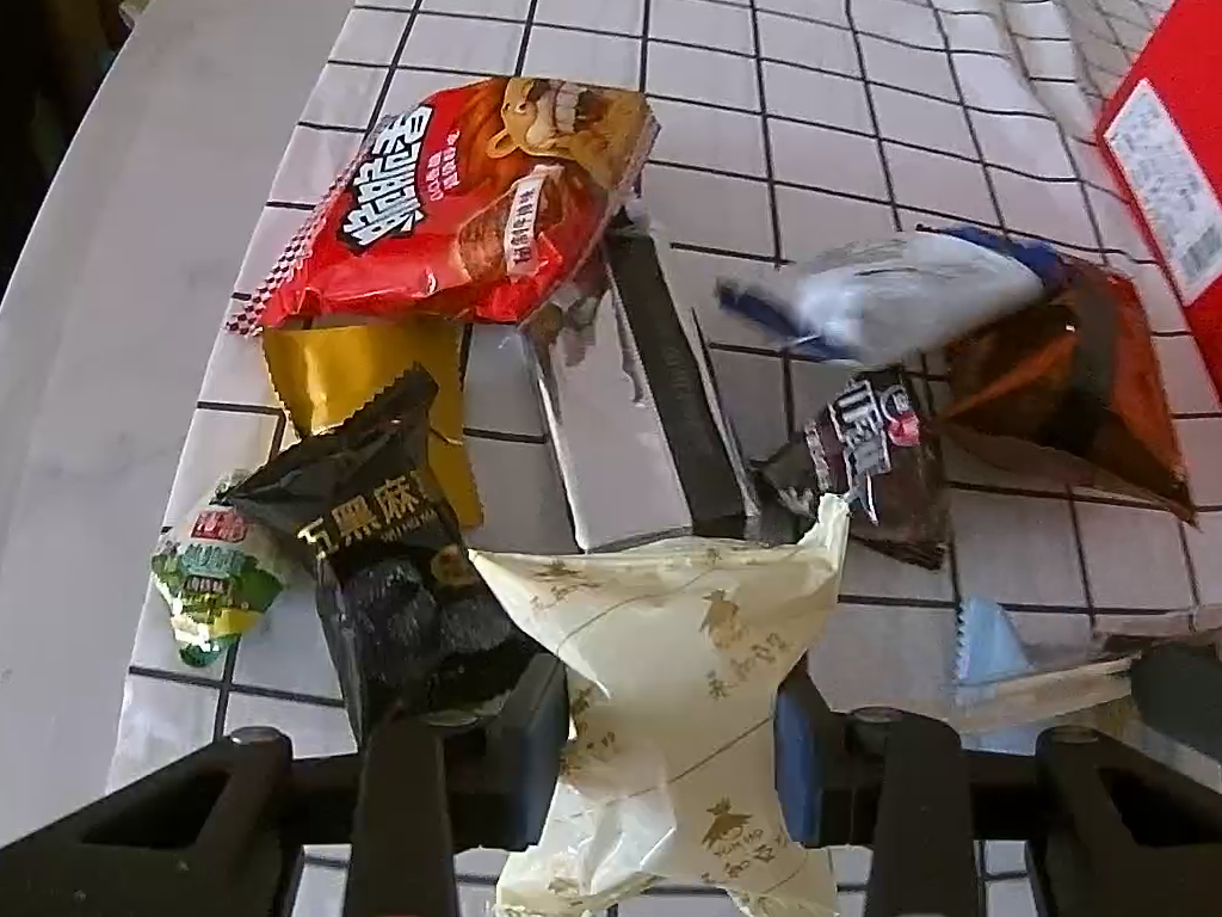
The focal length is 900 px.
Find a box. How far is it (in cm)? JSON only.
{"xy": [636, 424], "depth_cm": 22.2}
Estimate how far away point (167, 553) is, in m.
0.19
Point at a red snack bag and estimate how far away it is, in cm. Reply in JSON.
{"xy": [477, 197], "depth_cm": 21.6}
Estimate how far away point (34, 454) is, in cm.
20.6
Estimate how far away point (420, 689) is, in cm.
18.4
